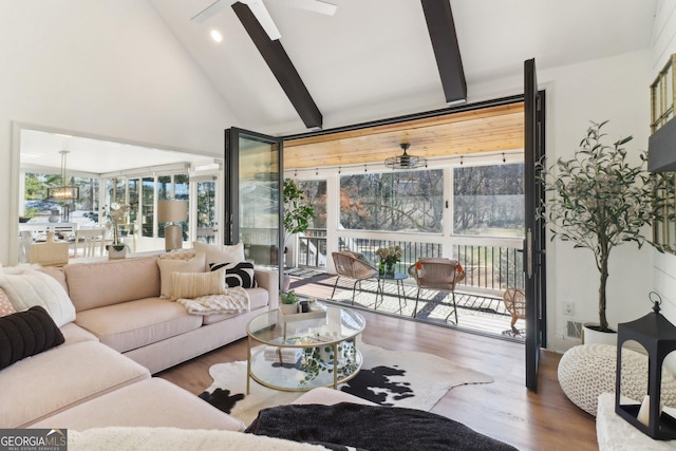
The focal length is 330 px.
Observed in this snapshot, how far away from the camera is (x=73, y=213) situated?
13.7ft

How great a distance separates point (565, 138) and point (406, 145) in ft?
8.45

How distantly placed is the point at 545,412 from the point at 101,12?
5.43 metres

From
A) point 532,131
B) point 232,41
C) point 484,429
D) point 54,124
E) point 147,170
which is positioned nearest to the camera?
point 484,429

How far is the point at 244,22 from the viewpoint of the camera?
3529 millimetres

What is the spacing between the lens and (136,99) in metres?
3.95

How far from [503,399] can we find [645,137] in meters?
2.31

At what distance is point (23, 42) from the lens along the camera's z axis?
10.2 ft

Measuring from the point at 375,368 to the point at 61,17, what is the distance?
4498mm

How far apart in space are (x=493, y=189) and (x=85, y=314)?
5.59m

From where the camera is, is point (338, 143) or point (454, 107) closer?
point (454, 107)

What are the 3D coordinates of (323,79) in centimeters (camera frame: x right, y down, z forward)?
(-17, -172, 393)

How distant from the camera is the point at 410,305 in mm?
4848

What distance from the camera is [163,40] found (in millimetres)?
4164

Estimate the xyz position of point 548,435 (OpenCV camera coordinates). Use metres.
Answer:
(1.21, 1.21, 1.92)

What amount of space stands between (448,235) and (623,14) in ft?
12.7

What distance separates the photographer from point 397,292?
220 inches

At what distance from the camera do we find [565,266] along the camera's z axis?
2.98 meters

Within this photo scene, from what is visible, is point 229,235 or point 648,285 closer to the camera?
point 648,285

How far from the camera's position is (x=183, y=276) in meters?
3.03

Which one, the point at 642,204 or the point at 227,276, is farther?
the point at 227,276

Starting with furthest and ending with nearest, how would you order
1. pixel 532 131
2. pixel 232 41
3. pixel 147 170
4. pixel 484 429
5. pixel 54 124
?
pixel 147 170, pixel 232 41, pixel 54 124, pixel 532 131, pixel 484 429

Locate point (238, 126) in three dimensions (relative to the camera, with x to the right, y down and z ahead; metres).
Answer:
(-1.53, -1.52, 5.10)
